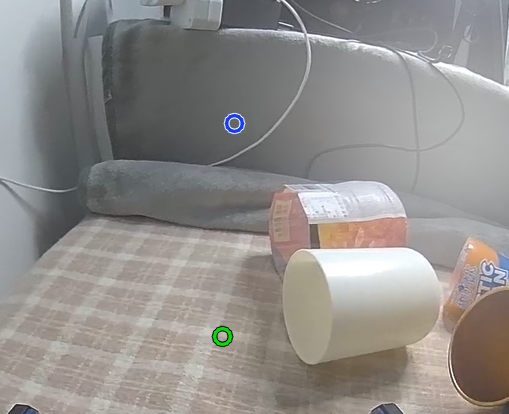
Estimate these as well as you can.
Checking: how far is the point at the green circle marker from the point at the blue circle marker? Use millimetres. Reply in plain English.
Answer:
Measured in 3D, the distance from the point at the green circle marker to the point at the blue circle marker is 225 mm.
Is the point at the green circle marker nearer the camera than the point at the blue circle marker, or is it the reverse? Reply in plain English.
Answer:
When the point at the green circle marker and the point at the blue circle marker are compared by distance to the camera, the closer is the point at the green circle marker.
